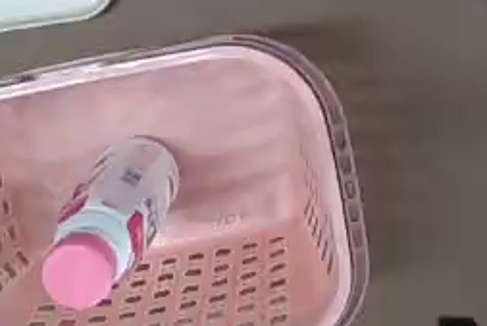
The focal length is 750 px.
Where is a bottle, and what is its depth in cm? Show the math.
Pixel: (114, 211)
Edges: (71, 199), (147, 248)
Size in the image = √((147 − 71)² + (248 − 199)²) = 90 px
Actual size ≈ 5.7 cm
Distance from the camera = focal length × actual size / size in the image = 750 × 5.7 / 90 = 47.5 cm
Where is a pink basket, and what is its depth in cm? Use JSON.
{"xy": [255, 269], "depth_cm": 55.2}
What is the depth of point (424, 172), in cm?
60.8
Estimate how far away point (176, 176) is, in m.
0.583
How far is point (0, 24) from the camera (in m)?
0.591
